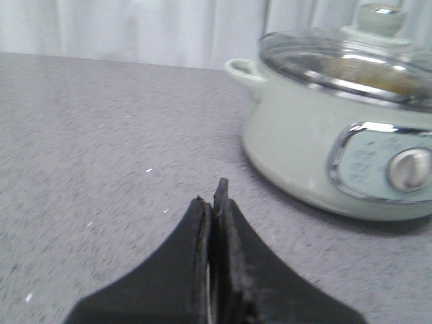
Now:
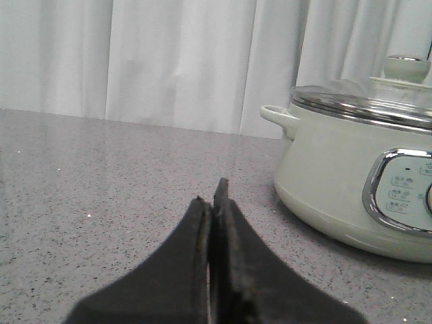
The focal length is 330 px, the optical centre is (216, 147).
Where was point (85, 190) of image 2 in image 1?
[46, 156]
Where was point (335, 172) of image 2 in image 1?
[301, 141]
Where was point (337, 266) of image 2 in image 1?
[300, 228]
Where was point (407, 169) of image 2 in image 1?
[370, 143]
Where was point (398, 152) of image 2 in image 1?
[362, 126]
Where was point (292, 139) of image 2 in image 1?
[259, 101]
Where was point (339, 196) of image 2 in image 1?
[303, 164]
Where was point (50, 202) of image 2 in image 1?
[10, 174]
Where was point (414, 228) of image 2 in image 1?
[372, 197]
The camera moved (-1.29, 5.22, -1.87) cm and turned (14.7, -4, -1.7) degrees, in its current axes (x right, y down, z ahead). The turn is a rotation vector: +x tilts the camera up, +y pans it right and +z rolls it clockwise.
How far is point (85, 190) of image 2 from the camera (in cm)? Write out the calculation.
Match in image 1: (46, 156)
Lens distortion: small
With the camera's turn undone = (46, 156) rotated by (-14.7, 4, 1.7) degrees = (67, 237)
Parallax in y = 237 - 190 = 47 px
Pixels from centre = 237 - 147 = 90 px
Depth = (focal length · move down - pixels from centre · move ahead) / parallax = (330 · 5.22 - 90 · (-1.87)) / 47 = (1722.6 - (-168.3)) / 47 = 1890.9 / 47 = 40.2 cm
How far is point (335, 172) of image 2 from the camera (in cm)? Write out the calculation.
Match in image 1: (301, 141)
Lens distortion: small
With the camera's turn undone = (301, 141) rotated by (-14.7, 4, 1.7) degrees = (328, 231)
Parallax in y = 231 - 172 = 59 px
Pixels from centre = 231 - 147 = 84 px
Depth = (focal length · move down - pixels from centre · move ahead) / parallax = (330 · 5.22 - 84 · (-1.87)) / 59 = (1722.6 - (-157.08)) / 59 = 1879.68 / 59 = 31.9 cm
